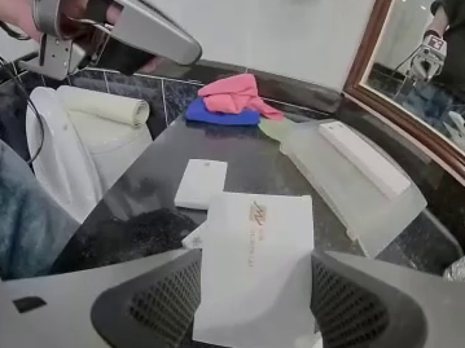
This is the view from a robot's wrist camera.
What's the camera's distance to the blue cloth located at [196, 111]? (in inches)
15.7 inches

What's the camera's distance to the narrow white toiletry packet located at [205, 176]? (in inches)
11.0 inches

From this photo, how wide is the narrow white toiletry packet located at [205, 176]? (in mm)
61 millimetres

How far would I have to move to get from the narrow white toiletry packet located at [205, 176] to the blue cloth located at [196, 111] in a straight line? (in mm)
176 millimetres

